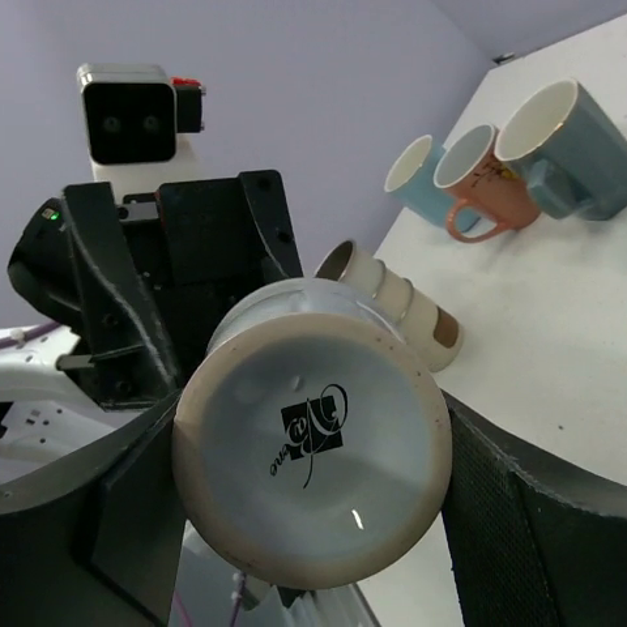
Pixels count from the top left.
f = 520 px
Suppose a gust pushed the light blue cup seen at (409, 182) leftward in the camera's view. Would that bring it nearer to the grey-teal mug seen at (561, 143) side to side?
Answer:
no
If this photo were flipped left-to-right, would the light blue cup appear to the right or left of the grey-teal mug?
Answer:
right
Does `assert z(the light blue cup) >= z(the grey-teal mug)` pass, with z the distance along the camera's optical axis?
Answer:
yes
